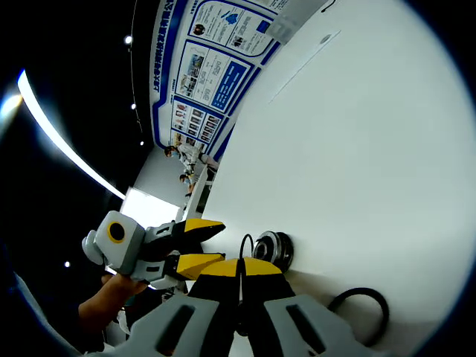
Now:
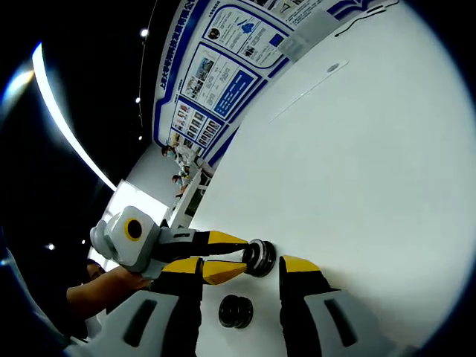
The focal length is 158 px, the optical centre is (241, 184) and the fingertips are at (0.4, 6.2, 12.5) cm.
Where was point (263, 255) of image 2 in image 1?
[278, 250]
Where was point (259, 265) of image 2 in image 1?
[276, 261]
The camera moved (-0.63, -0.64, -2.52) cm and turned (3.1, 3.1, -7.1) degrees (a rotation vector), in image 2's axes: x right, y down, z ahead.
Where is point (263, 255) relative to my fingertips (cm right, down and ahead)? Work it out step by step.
Match in image 1: (278, 250)
Lens distortion: small
Corrected for the turn = (278, 250) rotated by (-3.1, -3.1, 7.1) degrees = (261, 263)
Parallax in y = 263 − 255 = 8 px, too small to triangulate
Depth ≈ 14.6 cm
Right of the camera ≈ 2.2 cm
Down from the camera ≈ 7.1 cm
From the fingertips = (right, down, depth) − fingertips = (2.2, 7.1, 14.6) − (0.4, 6.2, 12.5) = (1.8, 0.9, 2.1) cm
Would closing now pinch that exact spot? no
